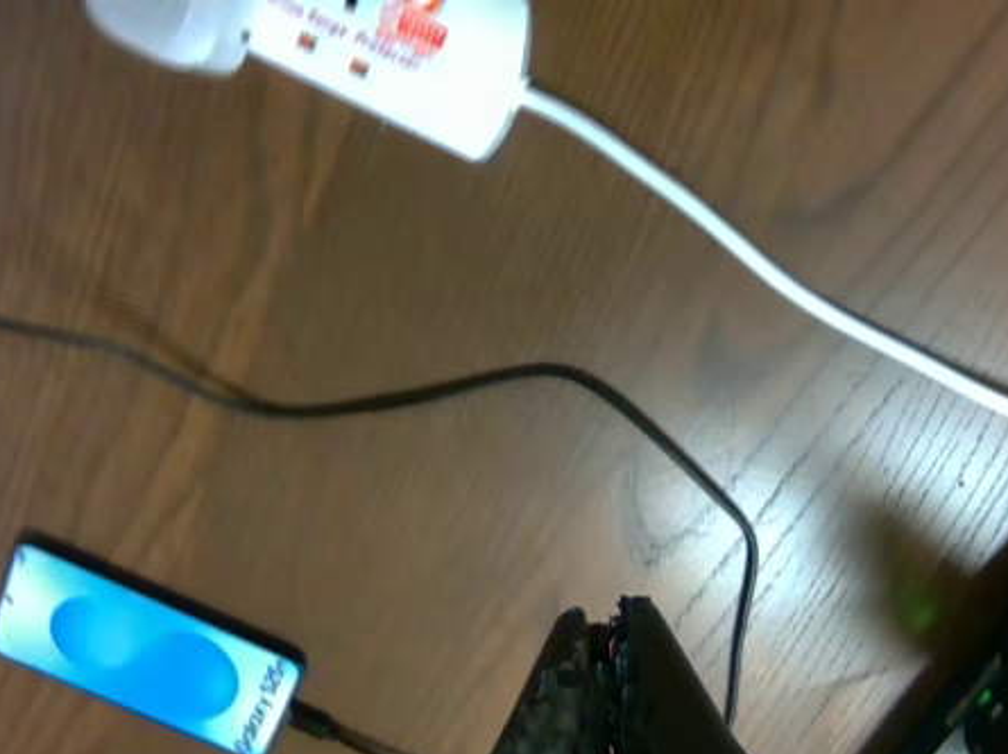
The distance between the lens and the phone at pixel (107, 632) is 38.0 cm.
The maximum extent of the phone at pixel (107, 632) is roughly 15.5 cm.
